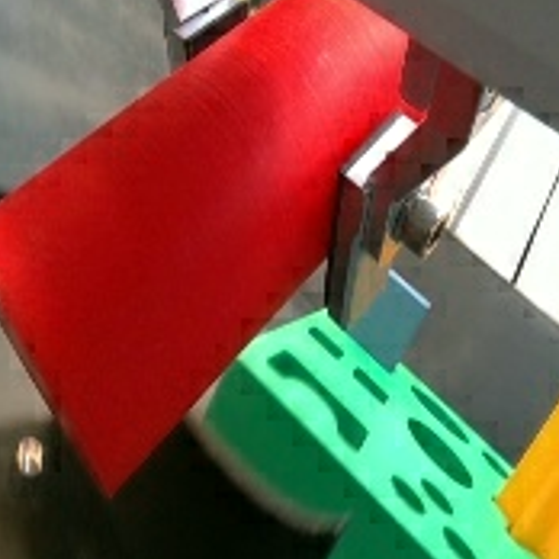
A string stretched from point (505, 477) to point (53, 200) would measure 41 centimetres.
Along the camera's viewing axis, point (107, 155) is 10 centimetres out.
Along the camera's viewing axis, point (399, 467) is 28 centimetres out.
Point (399, 467) and point (101, 65) are 35 centimetres apart.
Point (505, 477) is at a depth of 41 centimetres.
